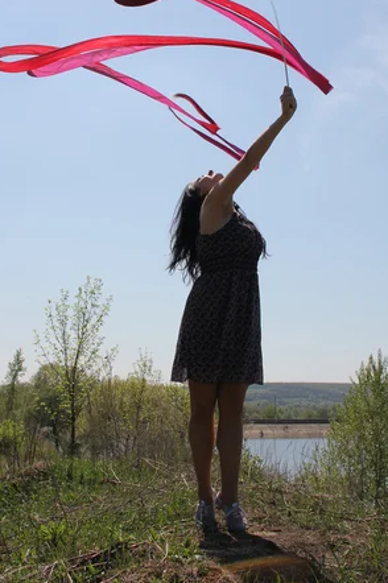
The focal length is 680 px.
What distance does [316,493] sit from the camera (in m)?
4.17

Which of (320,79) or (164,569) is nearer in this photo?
(164,569)

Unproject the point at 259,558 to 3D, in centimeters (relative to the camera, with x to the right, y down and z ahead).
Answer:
(26, 108, 283)

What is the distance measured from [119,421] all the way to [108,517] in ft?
23.1

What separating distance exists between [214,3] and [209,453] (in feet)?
8.22

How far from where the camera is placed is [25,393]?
84.3 feet

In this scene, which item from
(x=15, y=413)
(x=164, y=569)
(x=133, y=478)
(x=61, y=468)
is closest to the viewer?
(x=164, y=569)

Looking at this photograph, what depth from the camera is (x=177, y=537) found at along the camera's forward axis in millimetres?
3085

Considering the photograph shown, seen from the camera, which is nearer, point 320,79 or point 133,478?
point 320,79

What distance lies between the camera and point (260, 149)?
3.11 metres

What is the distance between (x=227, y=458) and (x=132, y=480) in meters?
1.96

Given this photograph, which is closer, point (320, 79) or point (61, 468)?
point (320, 79)

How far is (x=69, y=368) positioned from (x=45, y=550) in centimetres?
1119

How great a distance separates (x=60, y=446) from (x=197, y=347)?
1406 centimetres

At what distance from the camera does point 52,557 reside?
9.74ft

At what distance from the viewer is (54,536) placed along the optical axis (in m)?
3.18

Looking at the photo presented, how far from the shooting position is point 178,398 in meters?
17.0

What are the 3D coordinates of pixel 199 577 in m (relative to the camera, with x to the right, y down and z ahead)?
(0.02, 1.07, 2.61)

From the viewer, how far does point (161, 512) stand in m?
3.63

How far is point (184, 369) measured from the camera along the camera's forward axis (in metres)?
3.45

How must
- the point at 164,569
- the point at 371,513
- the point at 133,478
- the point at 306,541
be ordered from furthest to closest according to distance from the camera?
the point at 133,478
the point at 371,513
the point at 306,541
the point at 164,569

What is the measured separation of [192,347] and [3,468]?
4889mm

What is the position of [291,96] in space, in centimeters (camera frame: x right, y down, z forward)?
(45, -90, 312)
